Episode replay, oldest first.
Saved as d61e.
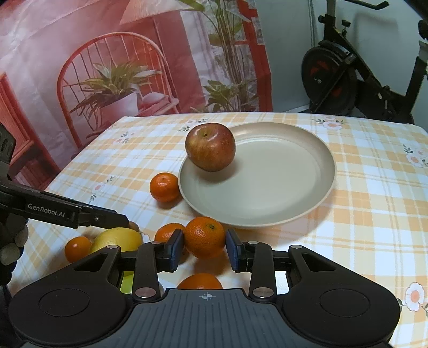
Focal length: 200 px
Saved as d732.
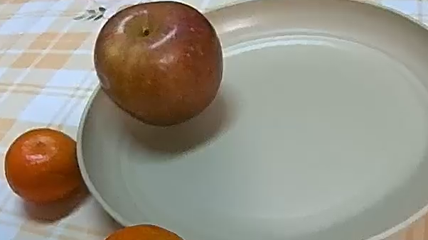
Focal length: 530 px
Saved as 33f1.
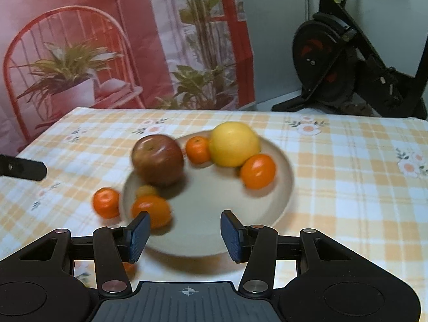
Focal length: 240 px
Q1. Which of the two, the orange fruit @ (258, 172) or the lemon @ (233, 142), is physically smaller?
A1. The orange fruit

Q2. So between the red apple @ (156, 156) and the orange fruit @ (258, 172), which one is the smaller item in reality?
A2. The orange fruit

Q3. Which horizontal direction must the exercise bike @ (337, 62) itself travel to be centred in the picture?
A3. Left

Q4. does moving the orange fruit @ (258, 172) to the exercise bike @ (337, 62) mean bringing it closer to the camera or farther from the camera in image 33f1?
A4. Farther

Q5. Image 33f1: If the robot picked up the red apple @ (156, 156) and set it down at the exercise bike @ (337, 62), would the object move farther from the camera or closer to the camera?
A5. Farther

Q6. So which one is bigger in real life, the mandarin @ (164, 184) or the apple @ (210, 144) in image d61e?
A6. The apple

